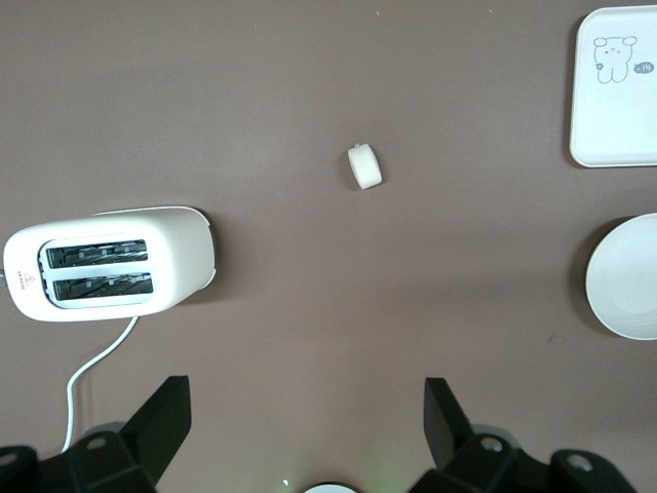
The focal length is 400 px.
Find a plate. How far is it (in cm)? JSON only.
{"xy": [621, 272], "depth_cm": 62.3}
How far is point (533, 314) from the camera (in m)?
0.644
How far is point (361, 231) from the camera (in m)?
0.632
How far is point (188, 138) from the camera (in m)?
0.618
